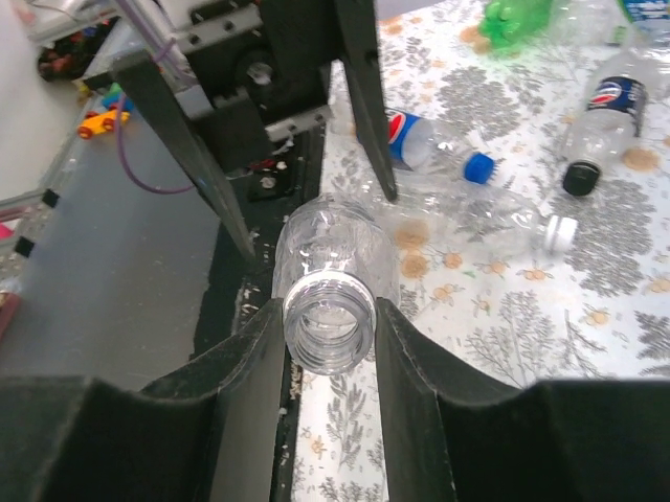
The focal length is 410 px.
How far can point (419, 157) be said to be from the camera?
0.465 metres

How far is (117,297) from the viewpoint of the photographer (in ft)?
1.835

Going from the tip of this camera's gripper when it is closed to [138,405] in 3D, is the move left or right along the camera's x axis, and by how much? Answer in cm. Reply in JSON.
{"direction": "left", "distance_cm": 1.9}

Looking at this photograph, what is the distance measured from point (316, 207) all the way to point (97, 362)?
462 millimetres

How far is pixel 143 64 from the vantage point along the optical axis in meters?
0.203

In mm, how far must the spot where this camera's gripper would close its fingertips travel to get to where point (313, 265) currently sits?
17

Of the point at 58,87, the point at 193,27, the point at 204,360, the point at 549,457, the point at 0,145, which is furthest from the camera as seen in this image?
the point at 58,87

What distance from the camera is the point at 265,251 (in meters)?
0.516

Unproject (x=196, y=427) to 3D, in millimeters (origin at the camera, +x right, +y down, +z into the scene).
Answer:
(-17, 21, 50)

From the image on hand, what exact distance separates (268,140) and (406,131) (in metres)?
0.229

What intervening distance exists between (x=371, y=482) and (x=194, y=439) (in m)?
0.332

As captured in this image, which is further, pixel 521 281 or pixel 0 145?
pixel 0 145

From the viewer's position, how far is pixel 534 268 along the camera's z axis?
386 millimetres

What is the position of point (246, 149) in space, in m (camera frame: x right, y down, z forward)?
(-0.060, -0.071, 0.275)

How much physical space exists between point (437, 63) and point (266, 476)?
622 mm

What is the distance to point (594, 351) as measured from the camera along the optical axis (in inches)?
13.08

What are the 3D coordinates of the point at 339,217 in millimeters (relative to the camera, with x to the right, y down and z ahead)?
(2, -16, 175)

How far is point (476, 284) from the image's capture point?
1.299 feet

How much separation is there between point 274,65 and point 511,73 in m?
0.412

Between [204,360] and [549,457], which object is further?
[204,360]

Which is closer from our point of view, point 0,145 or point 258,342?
point 258,342

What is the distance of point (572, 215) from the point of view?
40.1cm

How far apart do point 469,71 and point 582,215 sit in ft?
0.910

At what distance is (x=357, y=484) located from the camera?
1.110 ft

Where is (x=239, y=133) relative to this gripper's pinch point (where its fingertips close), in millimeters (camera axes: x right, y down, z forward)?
(-61, -98, 115)

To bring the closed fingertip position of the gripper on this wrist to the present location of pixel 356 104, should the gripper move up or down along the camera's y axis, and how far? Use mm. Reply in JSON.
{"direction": "up", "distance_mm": 108}

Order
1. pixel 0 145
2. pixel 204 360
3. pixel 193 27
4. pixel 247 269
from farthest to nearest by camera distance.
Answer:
pixel 0 145 → pixel 247 269 → pixel 193 27 → pixel 204 360
